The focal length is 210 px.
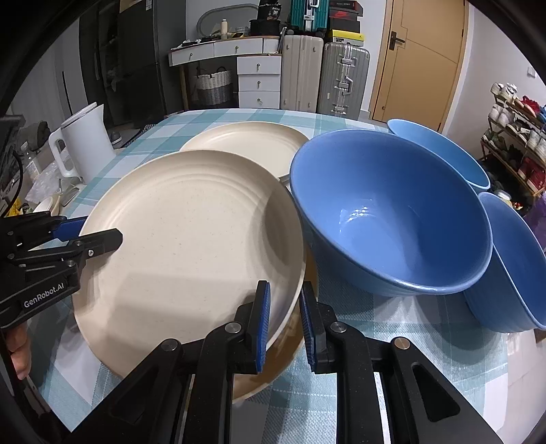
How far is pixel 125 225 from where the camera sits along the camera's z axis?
0.17 metres

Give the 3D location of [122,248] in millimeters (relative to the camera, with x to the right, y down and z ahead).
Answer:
(-154, 13, 158)

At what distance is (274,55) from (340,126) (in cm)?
150.9

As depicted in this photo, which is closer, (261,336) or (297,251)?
(261,336)

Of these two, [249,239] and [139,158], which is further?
[139,158]

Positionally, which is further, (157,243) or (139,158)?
(139,158)

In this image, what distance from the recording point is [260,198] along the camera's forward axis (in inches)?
7.08

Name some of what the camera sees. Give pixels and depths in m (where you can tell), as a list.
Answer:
- large cream plate (191, 246): 0.165 m
- white kettle (85, 140)

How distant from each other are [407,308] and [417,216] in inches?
4.00

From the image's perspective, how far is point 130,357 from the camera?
0.322ft

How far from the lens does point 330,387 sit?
128 millimetres

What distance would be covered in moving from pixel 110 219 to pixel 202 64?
2356 millimetres

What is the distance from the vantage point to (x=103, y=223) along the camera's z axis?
15.2 centimetres

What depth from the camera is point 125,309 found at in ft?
0.40

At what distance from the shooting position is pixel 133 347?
0.341 feet

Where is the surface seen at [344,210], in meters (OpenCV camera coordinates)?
(0.066, -0.027, 0.219)

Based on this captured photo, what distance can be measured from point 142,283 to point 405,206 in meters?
0.27

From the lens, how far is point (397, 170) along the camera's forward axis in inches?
8.05
